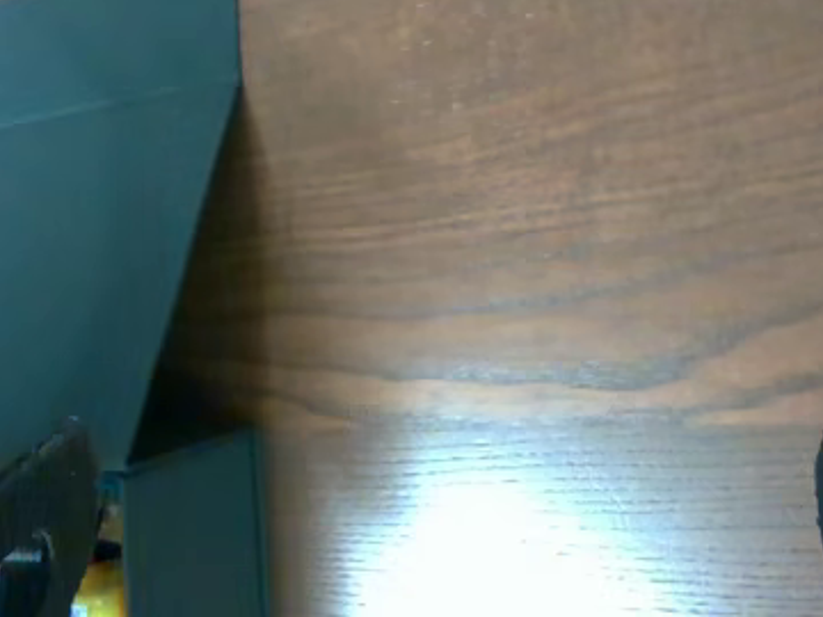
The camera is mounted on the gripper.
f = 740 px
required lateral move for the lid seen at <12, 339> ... Left.
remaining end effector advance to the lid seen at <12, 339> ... 203 millimeters.
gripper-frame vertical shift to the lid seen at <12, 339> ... Down 123 millimeters.
